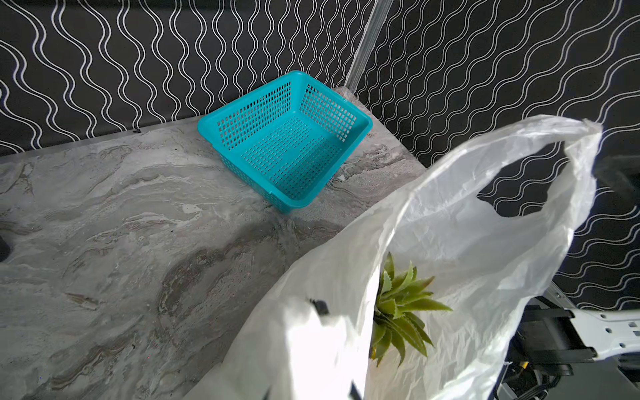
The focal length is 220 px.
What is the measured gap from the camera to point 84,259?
0.348 m

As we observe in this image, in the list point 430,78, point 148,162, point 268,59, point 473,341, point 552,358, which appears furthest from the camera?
point 430,78

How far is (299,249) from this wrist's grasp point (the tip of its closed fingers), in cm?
36.7

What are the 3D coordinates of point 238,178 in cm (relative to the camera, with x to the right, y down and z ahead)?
(-17.3, -2.4, 50.5)

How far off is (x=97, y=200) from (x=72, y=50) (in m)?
0.237

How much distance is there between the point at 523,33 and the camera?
18.90 inches

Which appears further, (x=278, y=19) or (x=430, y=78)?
(x=430, y=78)

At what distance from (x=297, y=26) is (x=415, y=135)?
0.475 metres

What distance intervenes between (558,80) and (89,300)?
3.014 ft

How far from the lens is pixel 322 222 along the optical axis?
1.652 ft

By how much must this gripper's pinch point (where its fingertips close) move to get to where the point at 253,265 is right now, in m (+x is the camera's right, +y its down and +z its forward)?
(-0.114, 0.081, 0.318)

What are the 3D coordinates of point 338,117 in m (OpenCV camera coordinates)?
(0.065, -0.190, 0.625)

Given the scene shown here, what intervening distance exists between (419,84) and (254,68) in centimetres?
49.2

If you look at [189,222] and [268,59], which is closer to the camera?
[189,222]

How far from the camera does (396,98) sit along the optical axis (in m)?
0.766

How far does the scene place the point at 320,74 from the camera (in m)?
0.771

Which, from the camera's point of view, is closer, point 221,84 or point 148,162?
point 148,162

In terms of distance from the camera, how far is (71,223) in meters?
0.369

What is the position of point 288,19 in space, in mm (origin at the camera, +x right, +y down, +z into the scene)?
(-68, -402, 564)

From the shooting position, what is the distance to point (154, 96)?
1.594ft

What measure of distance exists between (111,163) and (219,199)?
215 mm

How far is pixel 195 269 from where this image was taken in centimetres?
38.3

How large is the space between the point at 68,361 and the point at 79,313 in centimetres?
5.3

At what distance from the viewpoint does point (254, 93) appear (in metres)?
0.514

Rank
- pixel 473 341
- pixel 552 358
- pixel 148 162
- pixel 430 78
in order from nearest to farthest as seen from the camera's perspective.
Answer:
pixel 473 341 < pixel 552 358 < pixel 148 162 < pixel 430 78

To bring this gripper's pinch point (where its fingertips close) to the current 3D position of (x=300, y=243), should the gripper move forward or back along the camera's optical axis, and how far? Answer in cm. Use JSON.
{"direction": "forward", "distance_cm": 36.7}

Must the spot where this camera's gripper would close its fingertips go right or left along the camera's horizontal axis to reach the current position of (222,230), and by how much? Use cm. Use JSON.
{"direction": "left", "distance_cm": 18.0}
